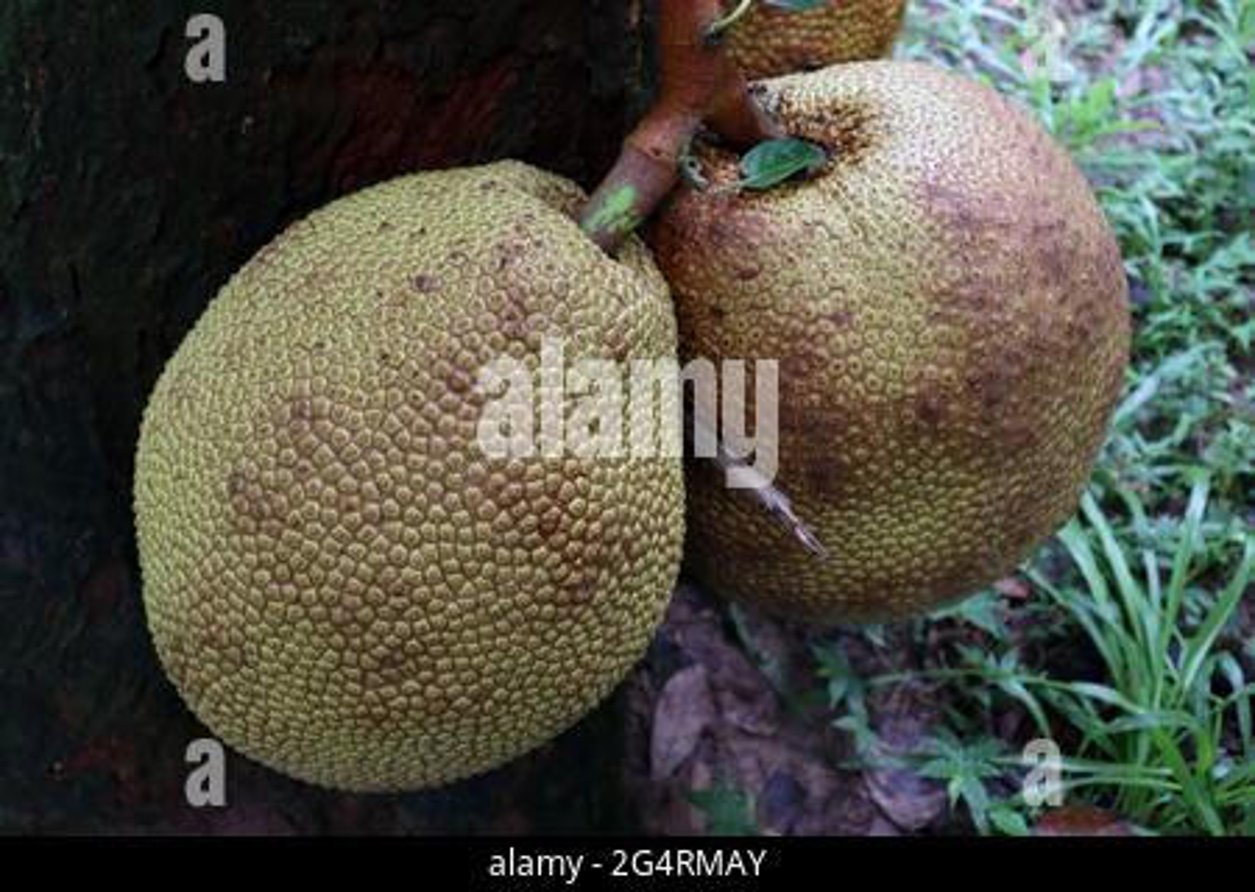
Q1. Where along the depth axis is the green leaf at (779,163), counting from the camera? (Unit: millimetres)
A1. 1234 mm

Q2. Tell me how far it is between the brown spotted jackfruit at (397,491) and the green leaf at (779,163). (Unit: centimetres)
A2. 29.4 cm

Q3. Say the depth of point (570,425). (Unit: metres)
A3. 1.136 m

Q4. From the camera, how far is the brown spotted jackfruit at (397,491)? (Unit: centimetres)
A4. 110.7 cm

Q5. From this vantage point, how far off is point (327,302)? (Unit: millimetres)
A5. 1143 mm

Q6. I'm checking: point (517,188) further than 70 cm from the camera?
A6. Yep

